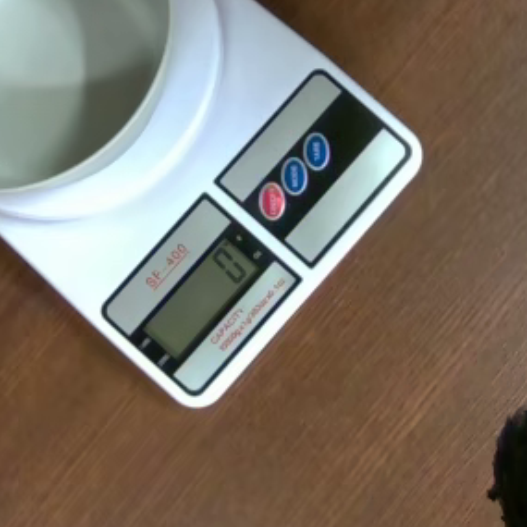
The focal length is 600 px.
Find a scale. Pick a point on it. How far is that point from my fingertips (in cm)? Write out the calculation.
Where the fingertips would meet: pixel (220, 439), depth ≈ 9.5 cm
Scale: pixel (185, 245), depth ≈ 25.5 cm
Forward = object depth − fingertip depth = 25.5 − 9.5 = 16.0 cm
Right of the fingertips ≈ -1.6 cm
Down from the fingertips ≈ -2.6 cm
Distance = √(forward² + right² + down²) = √(16.0² + (-1.6)² + (-2.6)²) = 16.3 cm
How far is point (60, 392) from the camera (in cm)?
27.3
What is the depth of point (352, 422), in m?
0.259
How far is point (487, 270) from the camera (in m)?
0.263
